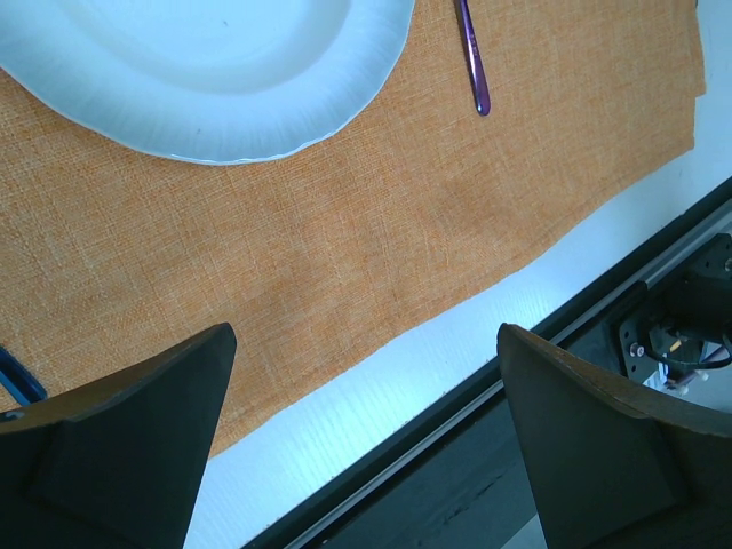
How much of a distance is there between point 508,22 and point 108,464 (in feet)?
1.108

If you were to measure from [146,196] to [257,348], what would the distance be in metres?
0.100

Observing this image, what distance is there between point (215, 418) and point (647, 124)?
416 millimetres

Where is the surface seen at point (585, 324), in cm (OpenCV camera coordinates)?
(19.6, 3.9, 40.4)

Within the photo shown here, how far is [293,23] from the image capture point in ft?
0.743

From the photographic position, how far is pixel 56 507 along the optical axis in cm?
6.7

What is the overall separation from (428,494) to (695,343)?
1.051 feet

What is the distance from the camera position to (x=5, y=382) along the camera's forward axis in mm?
207

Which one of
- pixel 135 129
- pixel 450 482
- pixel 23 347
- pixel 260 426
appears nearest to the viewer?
pixel 135 129

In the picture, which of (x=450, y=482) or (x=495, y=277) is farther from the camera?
(x=450, y=482)

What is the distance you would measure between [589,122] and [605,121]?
18 mm

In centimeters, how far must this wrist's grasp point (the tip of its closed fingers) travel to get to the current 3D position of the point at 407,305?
14.5

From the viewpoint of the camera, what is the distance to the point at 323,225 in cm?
25.9

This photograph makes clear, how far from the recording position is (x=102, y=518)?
3.08 inches

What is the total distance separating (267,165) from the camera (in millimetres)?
239

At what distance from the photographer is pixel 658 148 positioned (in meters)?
0.390

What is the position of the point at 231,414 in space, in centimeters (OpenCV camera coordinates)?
(-7.8, 7.5, 25.4)

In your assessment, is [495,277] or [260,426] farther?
[495,277]

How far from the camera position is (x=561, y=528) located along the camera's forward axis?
0.335ft

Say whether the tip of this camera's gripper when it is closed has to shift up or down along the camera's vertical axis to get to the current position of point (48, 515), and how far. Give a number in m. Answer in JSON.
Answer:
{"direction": "down", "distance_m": 0.018}

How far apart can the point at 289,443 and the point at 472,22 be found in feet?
0.971

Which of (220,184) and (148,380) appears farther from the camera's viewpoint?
(220,184)

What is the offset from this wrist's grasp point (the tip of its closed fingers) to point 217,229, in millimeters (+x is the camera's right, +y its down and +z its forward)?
(-78, -45, 88)

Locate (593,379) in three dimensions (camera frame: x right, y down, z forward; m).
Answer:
(0.048, 0.021, 0.095)

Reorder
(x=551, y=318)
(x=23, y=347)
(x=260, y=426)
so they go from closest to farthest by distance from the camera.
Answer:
(x=23, y=347) < (x=260, y=426) < (x=551, y=318)

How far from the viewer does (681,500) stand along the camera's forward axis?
0.062 meters

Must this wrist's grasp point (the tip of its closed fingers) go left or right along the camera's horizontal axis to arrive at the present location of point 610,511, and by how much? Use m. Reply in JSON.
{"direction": "right", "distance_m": 0.046}
